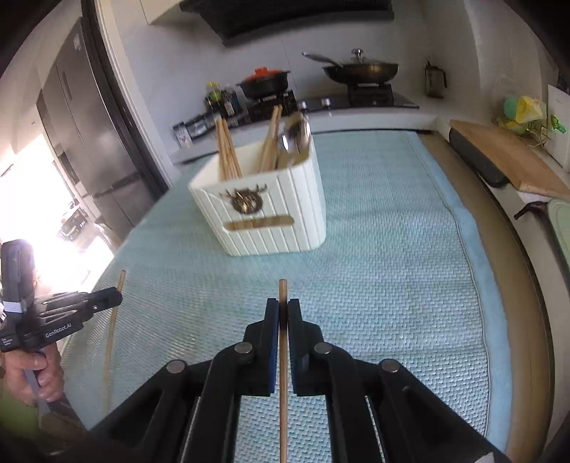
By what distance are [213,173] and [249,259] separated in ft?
0.46

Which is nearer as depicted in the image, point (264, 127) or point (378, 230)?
point (378, 230)

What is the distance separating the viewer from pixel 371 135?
1.731 ft

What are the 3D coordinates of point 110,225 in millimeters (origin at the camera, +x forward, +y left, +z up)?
(1346, 1353, 163)

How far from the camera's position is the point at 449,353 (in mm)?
150

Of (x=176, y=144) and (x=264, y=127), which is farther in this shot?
(x=176, y=144)

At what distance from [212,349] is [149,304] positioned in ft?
0.53

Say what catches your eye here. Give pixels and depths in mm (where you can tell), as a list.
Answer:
- fridge [89,142]
- holder [264,221]: 266 mm
- pan [363,69]: 538 mm
- cutting board [506,157]

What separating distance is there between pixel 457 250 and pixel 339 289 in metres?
0.18

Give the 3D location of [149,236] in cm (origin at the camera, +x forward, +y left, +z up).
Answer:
(46.2, 32.1, 2.5)

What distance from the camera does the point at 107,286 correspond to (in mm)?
376

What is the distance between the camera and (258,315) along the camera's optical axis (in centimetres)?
24.8

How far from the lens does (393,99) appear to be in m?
0.61

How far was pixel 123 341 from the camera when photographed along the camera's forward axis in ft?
0.85

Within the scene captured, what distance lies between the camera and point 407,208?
294mm

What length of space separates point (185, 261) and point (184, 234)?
3.30 inches

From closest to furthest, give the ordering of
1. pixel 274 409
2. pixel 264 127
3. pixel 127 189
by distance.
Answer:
1. pixel 274 409
2. pixel 264 127
3. pixel 127 189

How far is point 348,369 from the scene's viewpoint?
2.37 inches
